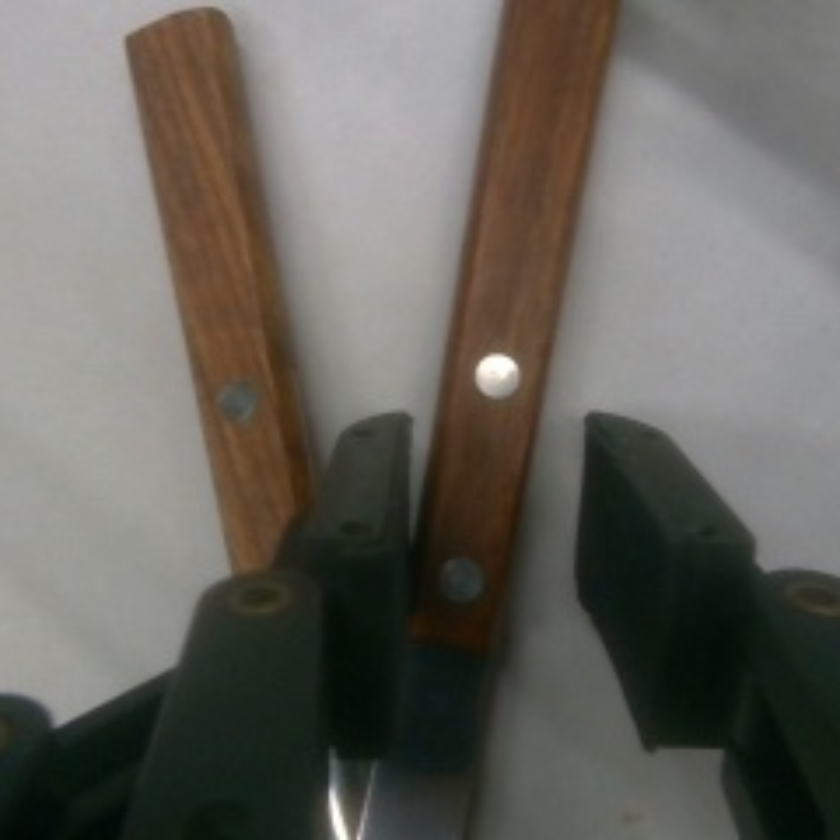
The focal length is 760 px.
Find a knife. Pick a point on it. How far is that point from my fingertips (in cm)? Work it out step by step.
Where the fingertips would meet: at (489, 464), depth ≈ 11.2 cm
Knife: at (488, 463), depth ≈ 10.3 cm
Ahead = object depth − fingertip depth = 10.3 − 11.2 = -0.9 cm
Right of the fingertips ≈ -0.1 cm
Down from the fingertips ≈ -0.1 cm
Total distance = √(ahead² + right² + down²) = √((-0.9)² + (-0.1)² + (-0.1)²) = 0.9 cm
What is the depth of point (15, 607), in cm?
12.6
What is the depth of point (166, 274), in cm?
12.4
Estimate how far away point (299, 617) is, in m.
0.063
